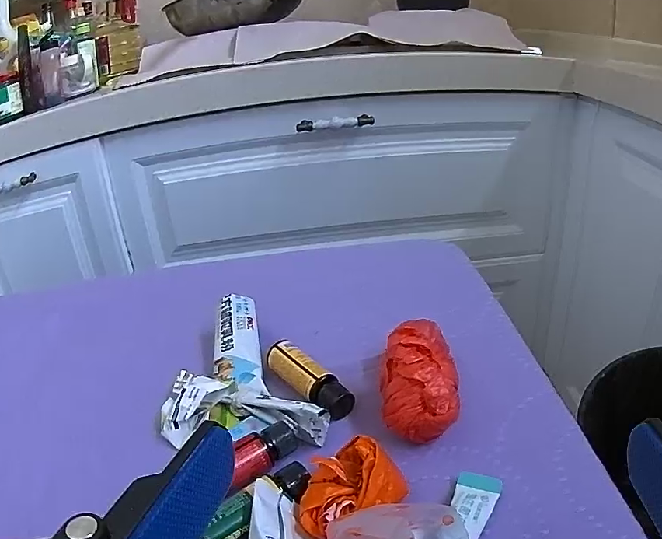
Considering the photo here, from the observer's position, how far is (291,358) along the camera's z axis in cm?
31.3

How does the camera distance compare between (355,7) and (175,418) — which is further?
(355,7)

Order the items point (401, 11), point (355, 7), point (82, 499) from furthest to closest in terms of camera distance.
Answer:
point (355, 7) > point (401, 11) > point (82, 499)

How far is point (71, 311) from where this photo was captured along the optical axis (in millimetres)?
449

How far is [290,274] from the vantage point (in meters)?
0.462

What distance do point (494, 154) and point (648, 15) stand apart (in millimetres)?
447

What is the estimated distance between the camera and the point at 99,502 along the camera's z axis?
0.798 ft

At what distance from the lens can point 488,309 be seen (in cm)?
37.2

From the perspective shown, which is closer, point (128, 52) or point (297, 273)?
point (297, 273)

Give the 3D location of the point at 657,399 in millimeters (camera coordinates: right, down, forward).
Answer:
(333, 135, 399)

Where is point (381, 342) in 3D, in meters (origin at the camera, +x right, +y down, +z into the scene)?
(0.037, 0.054, 0.353)

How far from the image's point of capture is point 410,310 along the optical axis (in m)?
0.386

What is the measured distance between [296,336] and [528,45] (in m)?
1.062

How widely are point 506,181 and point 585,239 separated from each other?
175mm

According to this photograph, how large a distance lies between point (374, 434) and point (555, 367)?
80.6cm

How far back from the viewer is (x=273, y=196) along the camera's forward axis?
0.782 metres

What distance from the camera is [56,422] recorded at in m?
0.307

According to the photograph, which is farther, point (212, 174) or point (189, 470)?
point (212, 174)

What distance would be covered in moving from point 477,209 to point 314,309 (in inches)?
20.05

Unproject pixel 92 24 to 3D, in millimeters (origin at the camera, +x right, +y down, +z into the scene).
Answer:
(-550, -526, 862)

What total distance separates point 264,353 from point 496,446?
18.3 cm

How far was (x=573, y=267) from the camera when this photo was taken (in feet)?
2.653

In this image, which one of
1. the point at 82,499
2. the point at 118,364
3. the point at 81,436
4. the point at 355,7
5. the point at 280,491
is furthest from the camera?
the point at 355,7
